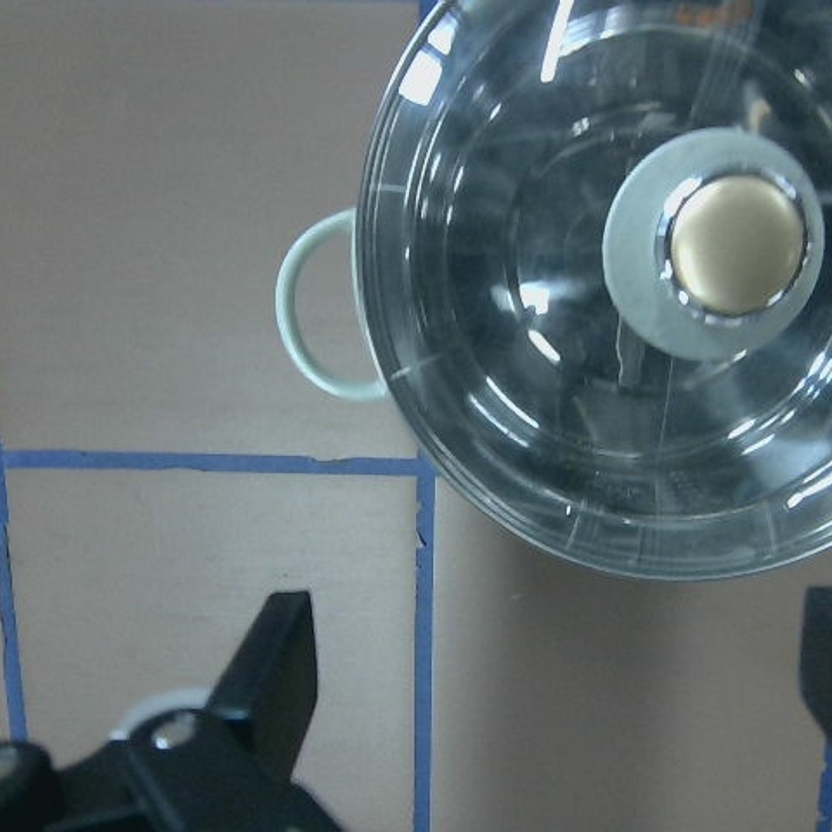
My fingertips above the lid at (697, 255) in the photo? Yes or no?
no
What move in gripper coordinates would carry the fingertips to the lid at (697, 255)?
4.3 cm to the right / 6.7 cm up / 8.7 cm forward
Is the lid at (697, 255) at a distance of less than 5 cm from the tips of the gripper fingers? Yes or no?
no
